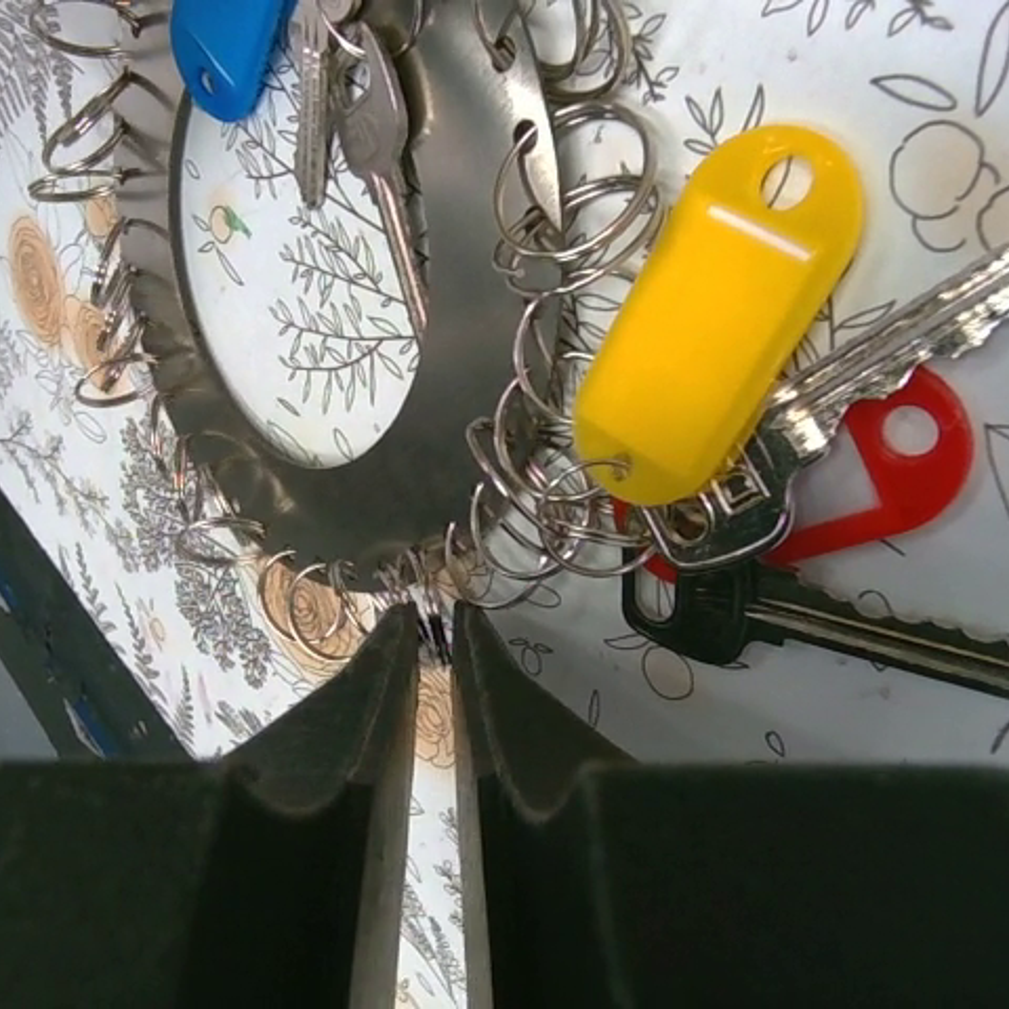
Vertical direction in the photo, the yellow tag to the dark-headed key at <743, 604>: down.
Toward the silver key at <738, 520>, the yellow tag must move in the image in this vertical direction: down.
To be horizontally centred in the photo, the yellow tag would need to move left.
